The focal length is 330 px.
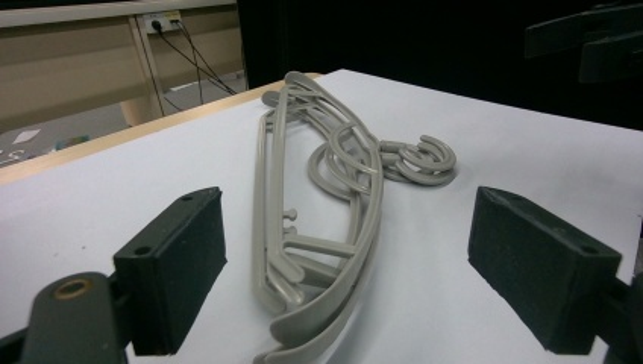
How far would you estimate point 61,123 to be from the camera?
2.007 metres

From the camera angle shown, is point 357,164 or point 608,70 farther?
point 357,164

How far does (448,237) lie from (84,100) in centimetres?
163.6

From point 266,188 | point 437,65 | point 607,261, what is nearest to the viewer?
point 607,261

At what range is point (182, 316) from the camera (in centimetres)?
7.5

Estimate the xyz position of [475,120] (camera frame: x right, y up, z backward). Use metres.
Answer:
(0.215, 0.087, -0.460)

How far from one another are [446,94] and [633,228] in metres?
0.336

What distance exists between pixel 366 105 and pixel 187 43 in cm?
141.0

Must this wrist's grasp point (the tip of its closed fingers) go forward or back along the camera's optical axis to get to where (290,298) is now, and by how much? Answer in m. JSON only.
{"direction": "forward", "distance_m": 0.089}

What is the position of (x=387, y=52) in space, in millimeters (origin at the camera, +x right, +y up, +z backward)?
(225, 446, -1126)

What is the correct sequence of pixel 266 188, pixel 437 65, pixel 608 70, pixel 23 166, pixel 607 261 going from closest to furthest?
pixel 607 261 < pixel 608 70 < pixel 266 188 < pixel 23 166 < pixel 437 65

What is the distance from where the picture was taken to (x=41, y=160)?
0.430 meters

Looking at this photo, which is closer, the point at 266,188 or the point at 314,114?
the point at 266,188

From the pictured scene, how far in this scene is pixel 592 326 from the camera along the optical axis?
69 mm

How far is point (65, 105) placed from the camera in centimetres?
135.4

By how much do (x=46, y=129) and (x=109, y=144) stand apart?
204.4cm

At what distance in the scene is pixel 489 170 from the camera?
355 mm

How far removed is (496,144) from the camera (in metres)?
0.400

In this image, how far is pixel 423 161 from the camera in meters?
0.341

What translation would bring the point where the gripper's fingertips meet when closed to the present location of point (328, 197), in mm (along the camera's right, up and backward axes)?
(-3, -8, -205)

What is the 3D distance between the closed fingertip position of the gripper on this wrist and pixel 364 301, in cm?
13.2

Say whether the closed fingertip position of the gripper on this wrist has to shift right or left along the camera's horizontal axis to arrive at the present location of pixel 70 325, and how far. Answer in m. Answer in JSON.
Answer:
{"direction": "left", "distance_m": 0.049}

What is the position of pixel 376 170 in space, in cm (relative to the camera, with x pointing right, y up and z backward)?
(5.3, 1.1, -31.7)

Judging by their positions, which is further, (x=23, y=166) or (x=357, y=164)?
(x=23, y=166)

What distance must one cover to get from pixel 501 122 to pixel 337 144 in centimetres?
24.9

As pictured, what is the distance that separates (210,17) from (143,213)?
160.8 cm

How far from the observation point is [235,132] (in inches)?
17.45
